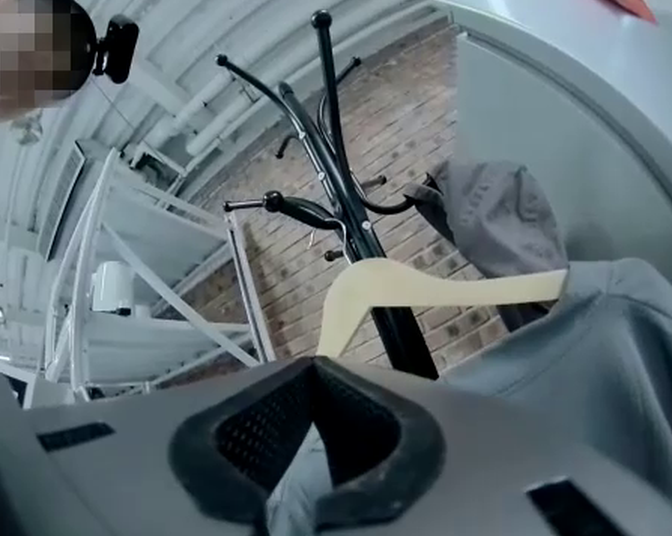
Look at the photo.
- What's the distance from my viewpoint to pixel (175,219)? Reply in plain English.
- The camera is separated from pixel (175,219) by 740 mm.
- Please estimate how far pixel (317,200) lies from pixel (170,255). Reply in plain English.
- Going straight from pixel (317,200) to pixel (170,255) covers 737 mm.
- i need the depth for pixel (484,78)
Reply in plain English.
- The estimated depth of pixel (484,78) from the camera is 253 mm.
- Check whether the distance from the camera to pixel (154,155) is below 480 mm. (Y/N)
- N
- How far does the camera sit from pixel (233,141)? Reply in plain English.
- From where the picture was taken, pixel (233,141) is about 1372 mm away.
